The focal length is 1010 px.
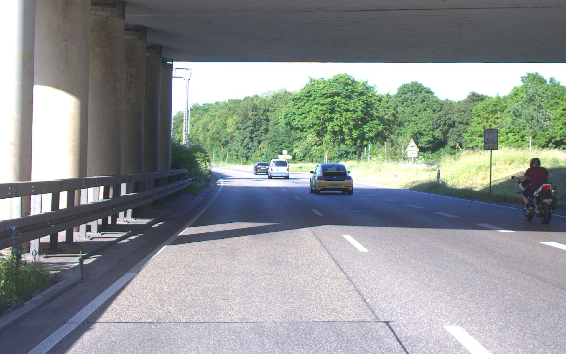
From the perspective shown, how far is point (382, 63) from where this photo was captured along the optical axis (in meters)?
38.7

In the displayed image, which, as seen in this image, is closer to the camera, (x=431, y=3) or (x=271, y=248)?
(x=271, y=248)

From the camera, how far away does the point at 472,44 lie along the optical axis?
31298mm

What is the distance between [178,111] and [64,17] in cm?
2137

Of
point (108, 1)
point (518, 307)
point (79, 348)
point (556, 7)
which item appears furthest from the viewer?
point (108, 1)

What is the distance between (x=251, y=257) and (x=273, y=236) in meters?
4.91

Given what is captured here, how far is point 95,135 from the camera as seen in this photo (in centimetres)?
2043

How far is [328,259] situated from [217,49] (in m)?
20.6

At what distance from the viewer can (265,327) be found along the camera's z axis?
31.6 ft

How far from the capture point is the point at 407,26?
27.7 metres

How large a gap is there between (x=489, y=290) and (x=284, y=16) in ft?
50.7

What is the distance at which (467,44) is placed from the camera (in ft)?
102

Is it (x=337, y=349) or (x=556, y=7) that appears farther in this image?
(x=556, y=7)

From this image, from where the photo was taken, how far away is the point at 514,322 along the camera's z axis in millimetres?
9935

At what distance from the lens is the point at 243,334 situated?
925cm

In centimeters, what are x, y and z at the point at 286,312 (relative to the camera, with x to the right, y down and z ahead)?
(6, 144, 1050)

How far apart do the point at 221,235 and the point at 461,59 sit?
55.8 ft

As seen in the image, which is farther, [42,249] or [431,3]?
[431,3]

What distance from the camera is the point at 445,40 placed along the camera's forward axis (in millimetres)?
30771

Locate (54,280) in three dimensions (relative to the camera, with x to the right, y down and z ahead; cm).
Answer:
(-267, 126, 1189)

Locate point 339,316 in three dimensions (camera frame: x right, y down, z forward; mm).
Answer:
(597, 1442, 10260)

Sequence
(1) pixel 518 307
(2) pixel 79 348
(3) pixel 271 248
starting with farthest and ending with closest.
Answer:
(3) pixel 271 248 → (1) pixel 518 307 → (2) pixel 79 348

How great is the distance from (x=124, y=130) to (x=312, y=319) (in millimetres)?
15900
